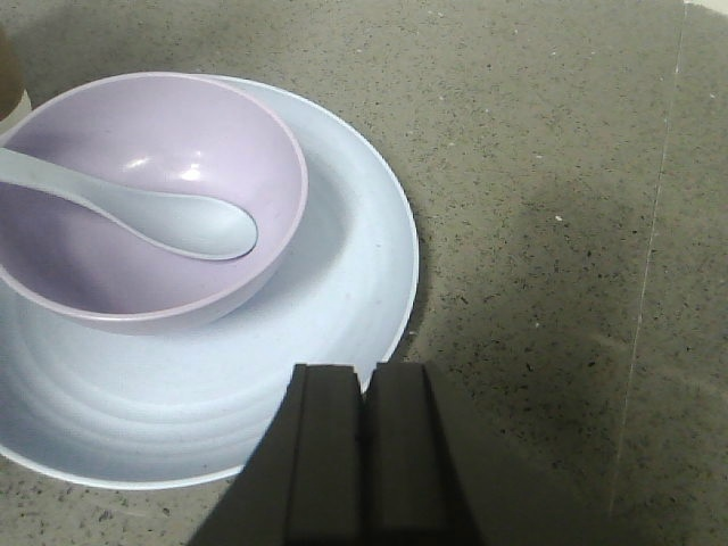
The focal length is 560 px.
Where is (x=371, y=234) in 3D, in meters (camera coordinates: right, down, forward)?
(0.004, -0.011, 0.295)

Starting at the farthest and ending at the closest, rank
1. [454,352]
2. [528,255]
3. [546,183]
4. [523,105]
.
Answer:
[523,105] → [546,183] → [528,255] → [454,352]

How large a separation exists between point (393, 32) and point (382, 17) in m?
0.018

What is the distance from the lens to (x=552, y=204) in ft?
1.124

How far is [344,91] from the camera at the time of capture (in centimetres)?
37.5

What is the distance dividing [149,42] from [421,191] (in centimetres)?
20.9

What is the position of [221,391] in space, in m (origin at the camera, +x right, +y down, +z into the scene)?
(-0.062, 0.060, 0.247)

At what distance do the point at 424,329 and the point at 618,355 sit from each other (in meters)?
0.101

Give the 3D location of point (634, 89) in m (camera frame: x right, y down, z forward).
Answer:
(0.198, -0.122, 0.416)

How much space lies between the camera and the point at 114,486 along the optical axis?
20.3 centimetres

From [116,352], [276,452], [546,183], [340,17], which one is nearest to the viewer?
[276,452]

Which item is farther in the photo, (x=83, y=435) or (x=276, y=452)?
(x=83, y=435)

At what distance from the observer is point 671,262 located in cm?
33.0

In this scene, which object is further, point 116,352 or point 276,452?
point 116,352

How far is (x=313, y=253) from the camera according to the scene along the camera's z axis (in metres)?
0.293

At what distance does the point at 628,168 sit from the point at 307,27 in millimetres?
241

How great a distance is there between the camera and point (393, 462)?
0.273 ft

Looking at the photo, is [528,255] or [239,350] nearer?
[239,350]

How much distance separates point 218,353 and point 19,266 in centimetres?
8.7

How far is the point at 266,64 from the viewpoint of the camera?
380mm

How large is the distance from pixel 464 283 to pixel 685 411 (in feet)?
0.403

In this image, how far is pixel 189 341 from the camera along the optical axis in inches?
10.18

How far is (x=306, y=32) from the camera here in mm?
405
